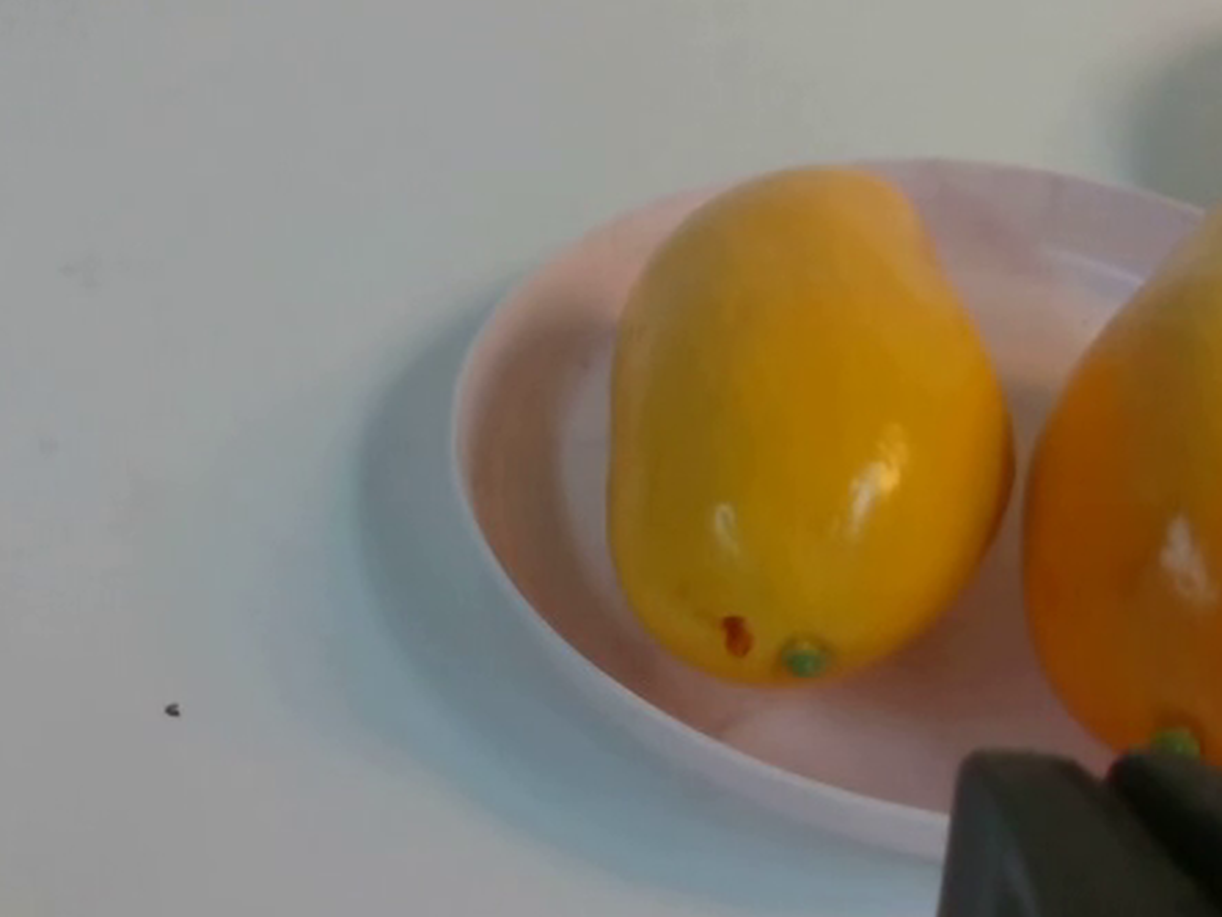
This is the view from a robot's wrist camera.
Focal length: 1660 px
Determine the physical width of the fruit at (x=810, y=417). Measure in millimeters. I'd say 61 millimeters.
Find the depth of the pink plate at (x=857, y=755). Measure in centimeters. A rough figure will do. It's about 27 centimeters away.
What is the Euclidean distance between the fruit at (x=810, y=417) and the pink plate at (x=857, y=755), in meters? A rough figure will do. Roughly 0.06 meters.
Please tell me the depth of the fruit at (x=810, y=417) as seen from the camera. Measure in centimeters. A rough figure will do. Somewhere near 24 centimeters.
